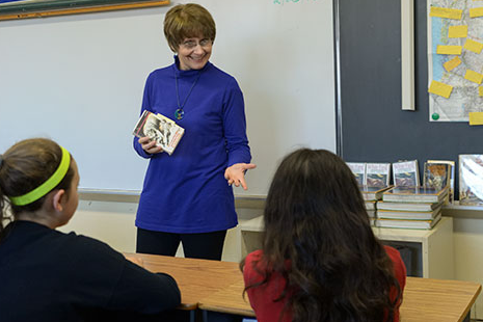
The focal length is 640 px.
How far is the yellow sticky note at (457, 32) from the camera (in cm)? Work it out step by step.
Endpoints: (448, 32), (467, 31)
Actual size: about 8.4 cm
Apparent size = sqrt((467 - 448)^2 + (32 - 31)^2) = 19 px
Depth = focal length * actual size / apparent size = 640 * 8.4 / 19 = 282.9 cm
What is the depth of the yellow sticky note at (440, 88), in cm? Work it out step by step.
Endpoints: (429, 85), (451, 92)
Actual size: about 10.1 cm
Apparent size = sqrt((451 - 429)^2 + (92 - 85)^2) = 23 px
Depth = focal length * actual size / apparent size = 640 * 10.1 / 23 = 281.0 cm
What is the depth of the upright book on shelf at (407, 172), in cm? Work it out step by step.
Endpoints: (392, 174), (419, 174)
Actual size: about 12.1 cm
Apparent size = 419 - 392 = 27 px
Depth = focal length * actual size / apparent size = 640 * 12.1 / 27 = 286.8 cm
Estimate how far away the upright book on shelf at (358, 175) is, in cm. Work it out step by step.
Endpoints: (360, 162), (360, 186)
Actual size: about 11.3 cm
Apparent size = 186 - 162 = 24 px
Depth = focal length * actual size / apparent size = 640 * 11.3 / 24 = 301.3 cm
